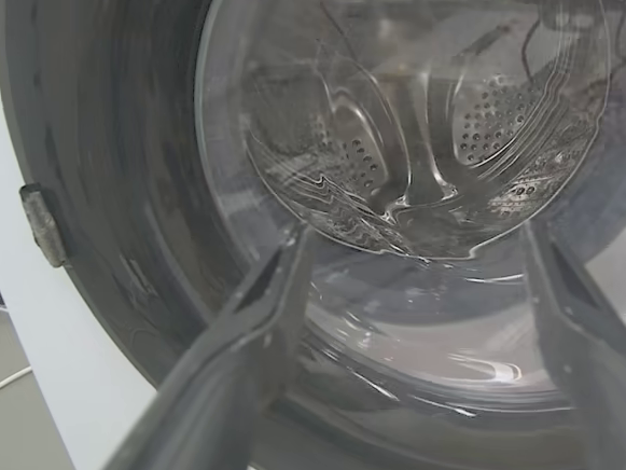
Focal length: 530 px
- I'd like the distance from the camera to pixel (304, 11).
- About 34.1 cm.
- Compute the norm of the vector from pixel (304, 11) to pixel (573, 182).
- roughly 23.5 cm
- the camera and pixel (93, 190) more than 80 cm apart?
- No
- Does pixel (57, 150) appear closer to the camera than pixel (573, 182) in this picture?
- Yes
